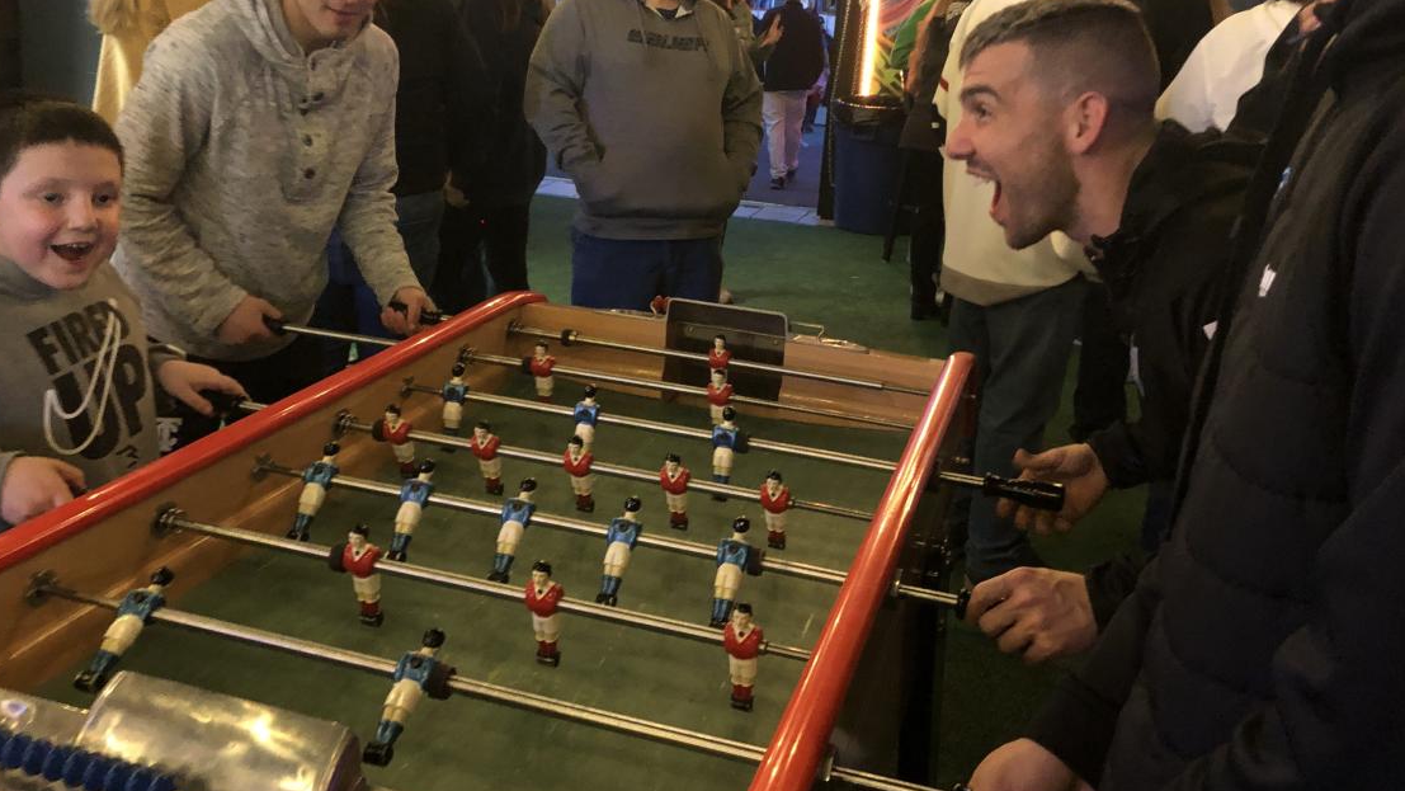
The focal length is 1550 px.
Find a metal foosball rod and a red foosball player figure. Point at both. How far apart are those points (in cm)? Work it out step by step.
Metal foosball rod: at (575, 714), depth ~ 137.2 cm
Red foosball player figure: at (744, 654), depth ~ 148.4 cm
Difference across the image ~ 15.5 cm
Depth difference = 148.4 - 137.2 = 11.2 cm
Total distance = sqrt(difference across the image**2 + depth difference**2) = sqrt(15.5**2 + 11.2**2) = 19.1 cm
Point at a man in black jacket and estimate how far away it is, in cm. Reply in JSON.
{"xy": [1136, 245], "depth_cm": 187.0}
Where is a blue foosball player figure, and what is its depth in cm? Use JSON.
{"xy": [410, 693], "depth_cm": 138.0}
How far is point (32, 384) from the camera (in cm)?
185.7
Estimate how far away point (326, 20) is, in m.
2.32
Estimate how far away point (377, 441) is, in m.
1.97
